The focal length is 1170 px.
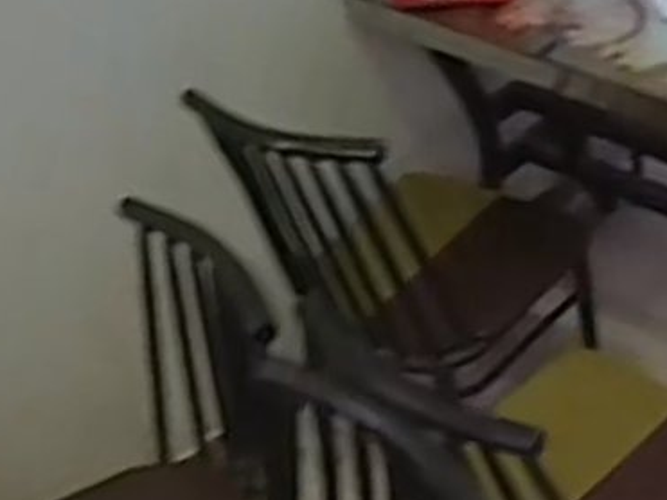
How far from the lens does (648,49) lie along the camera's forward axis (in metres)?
1.707

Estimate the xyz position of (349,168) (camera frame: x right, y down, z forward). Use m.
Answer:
(0.029, -0.109, 1.633)

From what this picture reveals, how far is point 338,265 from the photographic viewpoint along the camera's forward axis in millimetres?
1709

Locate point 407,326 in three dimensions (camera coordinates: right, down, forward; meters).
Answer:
(0.115, 0.116, 1.789)

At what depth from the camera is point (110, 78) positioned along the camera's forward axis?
192.8 cm

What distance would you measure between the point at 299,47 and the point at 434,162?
35.9 centimetres

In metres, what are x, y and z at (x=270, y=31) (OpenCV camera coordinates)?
(-0.090, -0.352, 2.019)

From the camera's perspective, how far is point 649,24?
5.704ft

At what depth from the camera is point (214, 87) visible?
79.53 inches

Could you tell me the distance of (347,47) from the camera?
2.078m

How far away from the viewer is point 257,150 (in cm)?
167.2

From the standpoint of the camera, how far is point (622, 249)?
2.534 m

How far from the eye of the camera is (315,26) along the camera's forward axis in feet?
6.713
